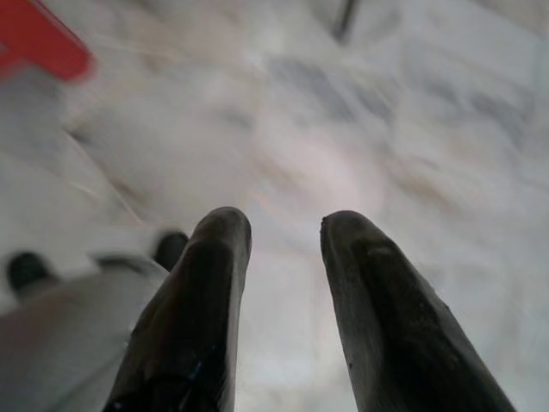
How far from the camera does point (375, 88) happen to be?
703 mm

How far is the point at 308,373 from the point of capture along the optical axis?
68.8cm

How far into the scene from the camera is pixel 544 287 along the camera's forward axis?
846 millimetres

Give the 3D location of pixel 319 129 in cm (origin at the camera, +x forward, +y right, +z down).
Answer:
(67.1, 8.6, -14.7)

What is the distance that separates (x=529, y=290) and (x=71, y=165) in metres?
1.033

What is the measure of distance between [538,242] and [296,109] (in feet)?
2.229

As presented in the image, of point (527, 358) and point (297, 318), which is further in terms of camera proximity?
point (527, 358)

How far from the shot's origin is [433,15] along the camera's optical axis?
799 mm

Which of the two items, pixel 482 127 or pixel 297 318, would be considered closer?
pixel 297 318

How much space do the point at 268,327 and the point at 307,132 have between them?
1.252 ft

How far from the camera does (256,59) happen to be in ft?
2.127

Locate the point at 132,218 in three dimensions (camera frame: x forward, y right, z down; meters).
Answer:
(0.625, -0.255, 0.022)

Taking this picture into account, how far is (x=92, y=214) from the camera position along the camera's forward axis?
0.615 m

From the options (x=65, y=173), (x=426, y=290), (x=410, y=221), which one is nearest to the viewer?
(x=426, y=290)

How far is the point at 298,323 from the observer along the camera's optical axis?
0.682 meters

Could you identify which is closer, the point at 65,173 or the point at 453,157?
the point at 65,173

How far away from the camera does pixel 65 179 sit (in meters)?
0.606

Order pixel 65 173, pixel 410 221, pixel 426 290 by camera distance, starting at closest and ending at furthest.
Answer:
pixel 426 290, pixel 65 173, pixel 410 221

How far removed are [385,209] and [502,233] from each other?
33.8 centimetres

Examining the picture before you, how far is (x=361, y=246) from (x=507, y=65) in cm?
100.2

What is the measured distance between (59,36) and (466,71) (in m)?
0.830

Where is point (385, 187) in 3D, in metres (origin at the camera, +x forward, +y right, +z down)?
(0.710, 0.225, -0.038)

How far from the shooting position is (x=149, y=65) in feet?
2.042
